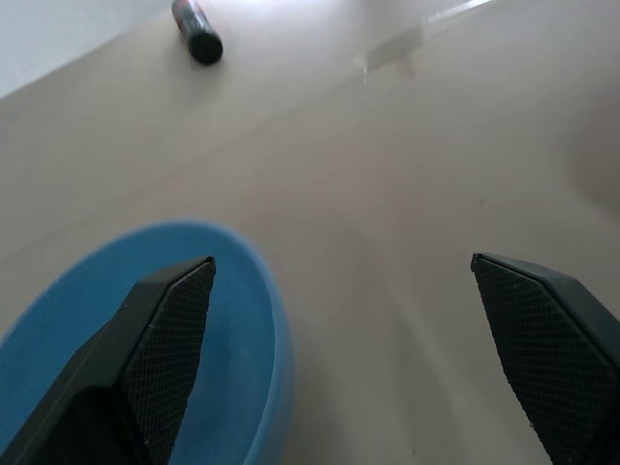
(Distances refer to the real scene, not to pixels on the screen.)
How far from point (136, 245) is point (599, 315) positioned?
181mm

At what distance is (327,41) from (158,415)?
0.34 metres

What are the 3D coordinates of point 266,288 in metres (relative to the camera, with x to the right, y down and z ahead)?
(-0.019, 0.023, 0.165)

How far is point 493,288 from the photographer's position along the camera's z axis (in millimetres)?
94

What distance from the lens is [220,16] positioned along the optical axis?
456 mm

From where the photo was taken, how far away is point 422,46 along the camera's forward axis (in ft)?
0.90

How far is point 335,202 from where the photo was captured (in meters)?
0.21

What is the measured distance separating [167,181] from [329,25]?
207 mm

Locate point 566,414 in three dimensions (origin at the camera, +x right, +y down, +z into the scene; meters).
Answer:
(0.046, 0.032, 0.067)

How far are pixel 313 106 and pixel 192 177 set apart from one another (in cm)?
10.6

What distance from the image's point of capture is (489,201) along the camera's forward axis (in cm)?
17.9

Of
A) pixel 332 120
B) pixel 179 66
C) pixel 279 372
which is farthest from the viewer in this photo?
pixel 179 66

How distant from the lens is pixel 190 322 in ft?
0.27

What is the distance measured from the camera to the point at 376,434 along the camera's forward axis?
0.14 metres

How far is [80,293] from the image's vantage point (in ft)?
0.61

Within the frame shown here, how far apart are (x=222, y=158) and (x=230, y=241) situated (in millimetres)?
130

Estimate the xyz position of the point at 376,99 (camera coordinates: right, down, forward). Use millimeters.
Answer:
(45, -94, 260)

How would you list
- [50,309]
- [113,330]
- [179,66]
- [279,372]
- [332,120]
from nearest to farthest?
[113,330] < [279,372] < [50,309] < [332,120] < [179,66]

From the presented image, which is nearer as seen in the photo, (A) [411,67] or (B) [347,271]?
(B) [347,271]

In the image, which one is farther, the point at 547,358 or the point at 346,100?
the point at 346,100

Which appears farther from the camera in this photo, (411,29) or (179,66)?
(179,66)

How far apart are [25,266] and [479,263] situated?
13.24 inches

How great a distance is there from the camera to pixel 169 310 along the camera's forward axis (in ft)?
0.24
